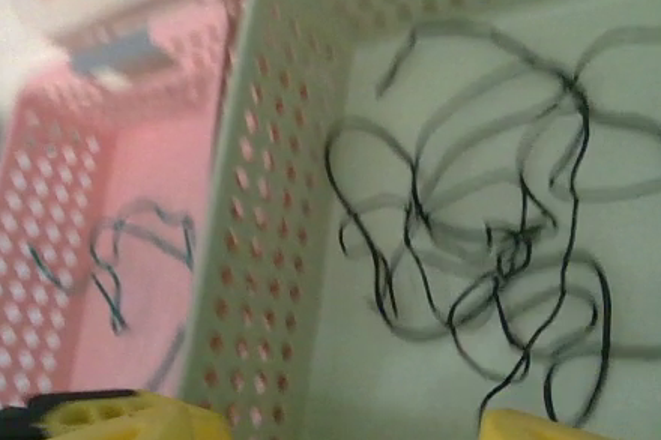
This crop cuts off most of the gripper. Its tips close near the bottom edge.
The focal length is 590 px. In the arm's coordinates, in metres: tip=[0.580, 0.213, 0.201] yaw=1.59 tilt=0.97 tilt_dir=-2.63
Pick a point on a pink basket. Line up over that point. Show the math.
Pink basket: pixel (92, 147)
Where the gripper would land: (580, 437)
Error right in the picture ≈ -0.319 m
Error up in the picture ≈ 0.203 m
Picture right, in the arm's axes = (cos(yaw), sin(yaw)) = (cos(1.59), sin(1.59)) = (-0.019, 1.000)
Picture up, in the arm's axes = (-sin(yaw), cos(yaw)) = (-1.000, -0.019)
Move = error right × picture right + error up × picture up = -0.319 × (-0.019, 1.000) + 0.203 × (-1.000, -0.019) = (-0.197, -0.323) m
New position = tip + move = (0.580, 0.213) + (-0.197, -0.323) = (0.383, -0.110) m
Length of the move = √((-0.197)² + (-0.323)²) = 0.378 m
Lined up to begin with (within 0.02 m)? 0.378 ≥ 0.02, so no
